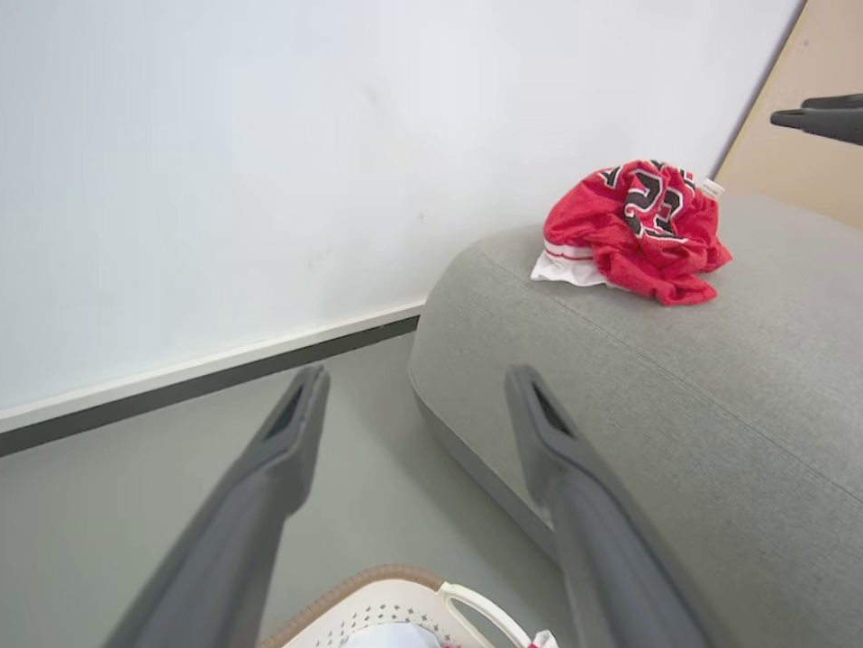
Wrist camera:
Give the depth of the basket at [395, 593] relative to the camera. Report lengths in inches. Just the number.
15.0
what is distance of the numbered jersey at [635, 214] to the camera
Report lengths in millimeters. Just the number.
418
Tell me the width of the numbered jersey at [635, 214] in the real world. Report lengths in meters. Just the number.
0.129
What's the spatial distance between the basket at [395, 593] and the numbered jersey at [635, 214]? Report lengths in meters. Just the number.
0.415
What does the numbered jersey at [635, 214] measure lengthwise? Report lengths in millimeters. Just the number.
185
